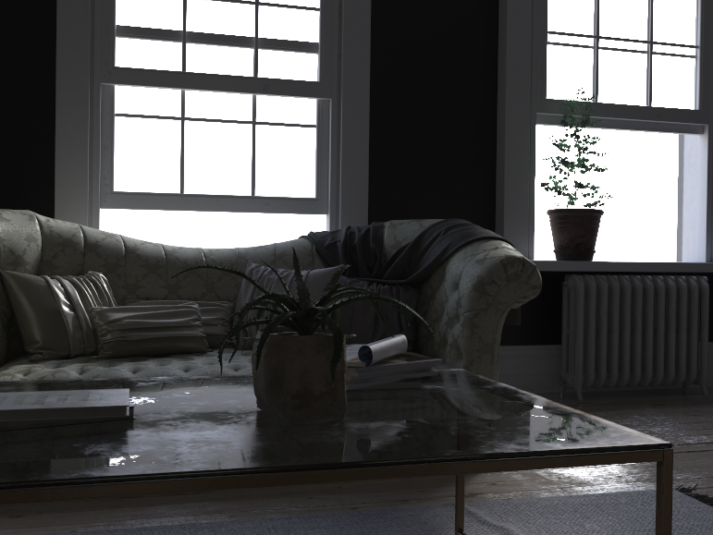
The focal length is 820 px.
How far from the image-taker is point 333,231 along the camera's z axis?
463 cm

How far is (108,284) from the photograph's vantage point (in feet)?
13.4

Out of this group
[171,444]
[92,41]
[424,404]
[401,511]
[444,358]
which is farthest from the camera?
[92,41]

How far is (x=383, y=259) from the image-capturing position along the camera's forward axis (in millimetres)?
4470

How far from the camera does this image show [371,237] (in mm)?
4492

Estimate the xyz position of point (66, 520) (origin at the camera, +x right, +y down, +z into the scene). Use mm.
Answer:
(-1005, 877, 2863)

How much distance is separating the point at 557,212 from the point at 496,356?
1960 millimetres

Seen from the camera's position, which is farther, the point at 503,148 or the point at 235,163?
the point at 503,148

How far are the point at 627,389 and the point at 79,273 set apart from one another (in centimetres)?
377

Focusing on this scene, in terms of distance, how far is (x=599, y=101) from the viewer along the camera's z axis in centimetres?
562

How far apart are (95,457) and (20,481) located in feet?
0.56

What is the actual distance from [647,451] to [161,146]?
3.86 m

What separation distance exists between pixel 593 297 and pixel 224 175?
2.48 m

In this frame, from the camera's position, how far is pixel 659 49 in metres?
5.74

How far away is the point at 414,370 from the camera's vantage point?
7.50ft

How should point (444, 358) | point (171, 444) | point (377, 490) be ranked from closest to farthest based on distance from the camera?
point (171, 444), point (377, 490), point (444, 358)

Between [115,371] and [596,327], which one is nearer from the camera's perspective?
[115,371]

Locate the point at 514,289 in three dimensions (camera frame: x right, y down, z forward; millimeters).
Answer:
(721, 101, 3727)

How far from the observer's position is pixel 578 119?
5.61m

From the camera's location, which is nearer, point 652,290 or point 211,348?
point 211,348

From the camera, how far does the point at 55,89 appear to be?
4.64 meters

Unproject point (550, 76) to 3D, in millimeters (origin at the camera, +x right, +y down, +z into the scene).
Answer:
(1313, -1294, 5512)

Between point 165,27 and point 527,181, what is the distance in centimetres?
248
